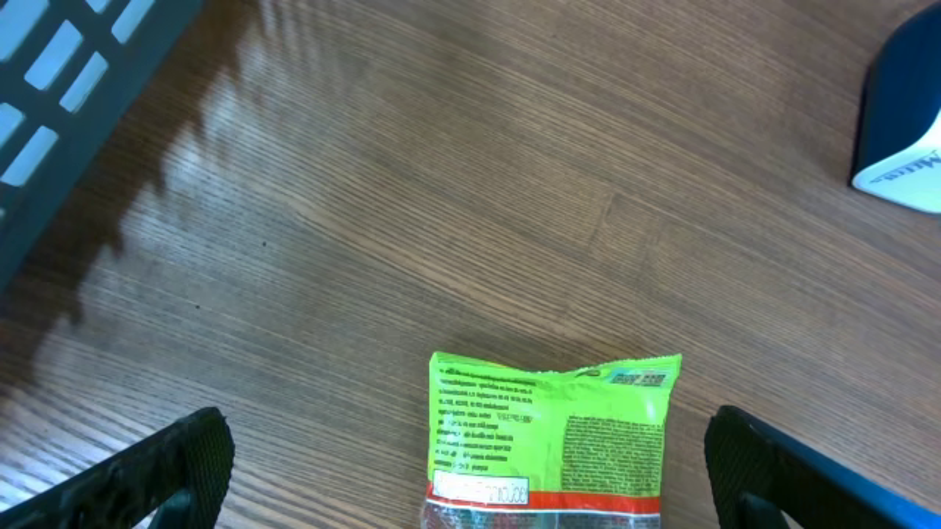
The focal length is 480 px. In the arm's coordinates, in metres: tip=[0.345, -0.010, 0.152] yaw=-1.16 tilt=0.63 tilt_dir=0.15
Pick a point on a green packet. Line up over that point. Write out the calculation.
Green packet: at (547, 438)
Going straight down, the gripper lands at: (415, 372)
Gap right in the picture ≈ 0.066 m
Gap up in the picture ≈ -0.032 m
Picture right, in the arm's axes = (cos(yaw), sin(yaw)) = (cos(-1.16), sin(-1.16)) = (0.399, -0.917)
Picture up, in the arm's axes = (-sin(yaw), cos(yaw)) = (0.917, 0.399)
Move = gap right * picture right + gap up * picture up = 0.066 * (0.399, -0.917) + (-0.032) * (0.917, 0.399) = (-0.003, -0.073) m
Goal = tip + move = (0.345, -0.010) + (-0.003, -0.073) = (0.342, -0.083) m
Length of the move = sqrt((-0.003)^2 + (-0.073)^2) = 0.073 m
Lined up before the move (within 0.02 m)? 0.073 >= 0.02, so no
